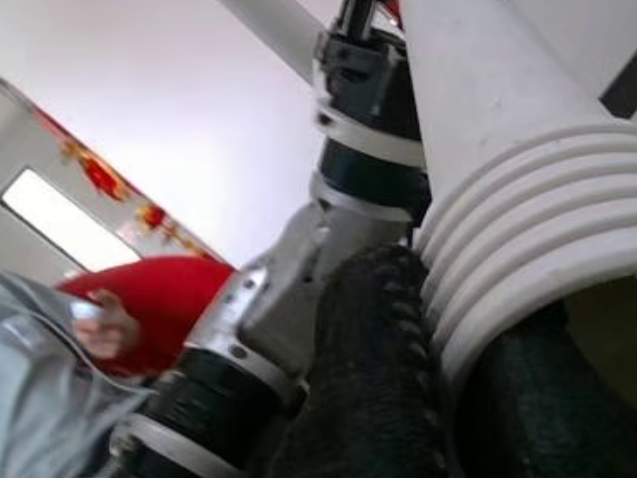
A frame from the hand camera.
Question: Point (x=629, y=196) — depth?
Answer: 71 millimeters from the camera.

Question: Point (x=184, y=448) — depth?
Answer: 287 millimeters from the camera.

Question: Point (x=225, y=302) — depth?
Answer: 319 millimeters from the camera.

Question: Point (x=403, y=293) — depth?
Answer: 76 millimeters from the camera.

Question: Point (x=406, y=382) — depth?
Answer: 64 millimeters from the camera.

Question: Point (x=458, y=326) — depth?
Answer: 72 millimeters from the camera.

